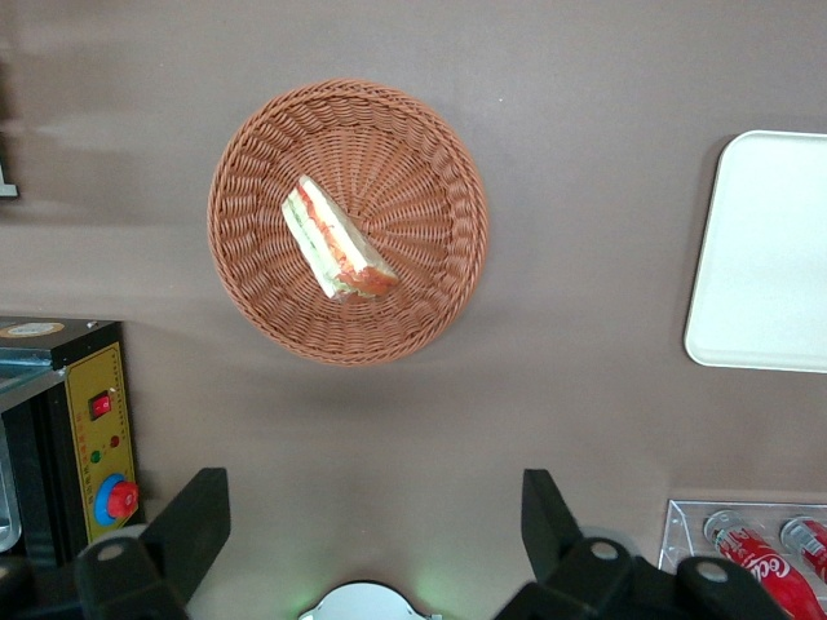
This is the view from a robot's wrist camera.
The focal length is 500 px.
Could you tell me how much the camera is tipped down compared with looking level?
roughly 77°
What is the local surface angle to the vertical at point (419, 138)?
roughly 33°
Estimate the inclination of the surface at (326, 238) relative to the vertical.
roughly 48°
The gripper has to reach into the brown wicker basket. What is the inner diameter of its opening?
roughly 27.5 centimetres
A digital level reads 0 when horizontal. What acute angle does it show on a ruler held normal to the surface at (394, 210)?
roughly 88°
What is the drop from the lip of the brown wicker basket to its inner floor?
roughly 4.0 centimetres
